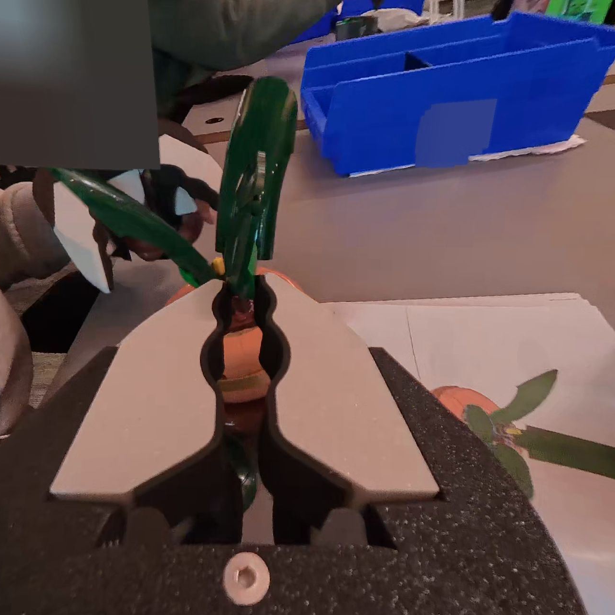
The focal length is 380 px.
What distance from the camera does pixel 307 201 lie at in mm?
438

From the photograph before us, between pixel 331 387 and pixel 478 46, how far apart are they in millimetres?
664

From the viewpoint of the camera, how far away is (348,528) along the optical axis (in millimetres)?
59

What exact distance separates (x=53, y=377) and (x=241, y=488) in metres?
0.187

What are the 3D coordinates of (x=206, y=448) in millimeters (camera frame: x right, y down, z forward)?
(-19, 26, 68)

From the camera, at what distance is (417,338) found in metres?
0.270

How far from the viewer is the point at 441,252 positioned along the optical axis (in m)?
0.346

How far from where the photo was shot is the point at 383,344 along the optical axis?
10.51 inches

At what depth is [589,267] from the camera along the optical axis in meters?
0.318

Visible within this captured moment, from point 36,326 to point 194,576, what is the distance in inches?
17.96

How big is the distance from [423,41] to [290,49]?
0.802 m

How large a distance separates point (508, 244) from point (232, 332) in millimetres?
267

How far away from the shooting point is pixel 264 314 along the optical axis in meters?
0.122

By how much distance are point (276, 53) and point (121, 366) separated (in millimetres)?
1366

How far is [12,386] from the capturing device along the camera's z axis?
0.781 feet

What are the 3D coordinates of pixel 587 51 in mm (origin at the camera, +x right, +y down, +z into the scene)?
(262, -245, 420)

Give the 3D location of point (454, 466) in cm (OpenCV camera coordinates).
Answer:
(2.5, 2.8, 7.2)

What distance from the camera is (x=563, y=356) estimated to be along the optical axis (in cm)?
25.4
